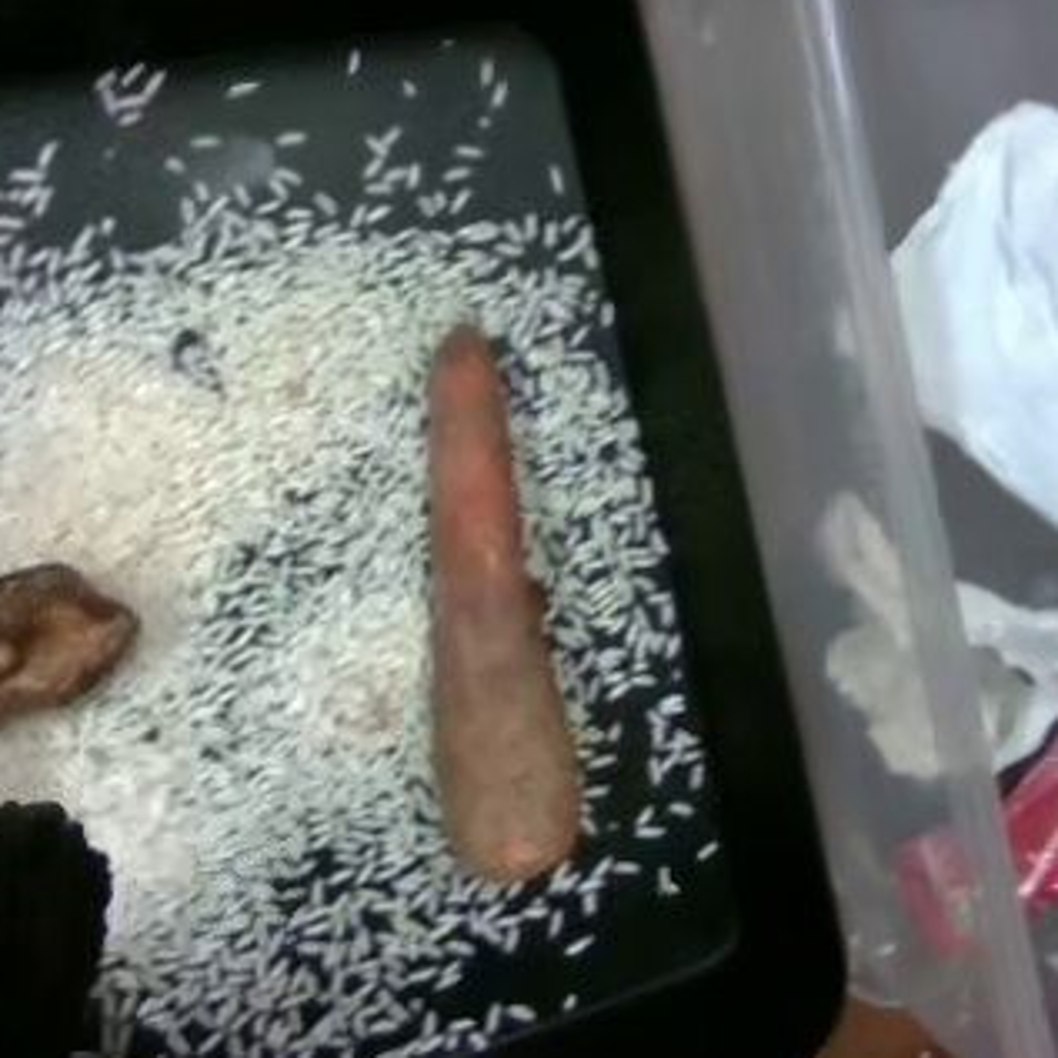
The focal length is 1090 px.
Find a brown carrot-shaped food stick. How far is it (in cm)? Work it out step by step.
Pixel: (502, 739)
Endpoints: (446, 340), (522, 878)
Size in the image = √((522 - 446)² + (878 - 340)²) = 543 px
Real size ≈ 12.3 cm
Depth = focal length · real size / size in the image = 1090 · 12.3 / 543 = 24.7 cm
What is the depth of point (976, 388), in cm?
28.7
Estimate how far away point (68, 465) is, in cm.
24.3
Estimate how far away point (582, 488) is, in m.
0.275
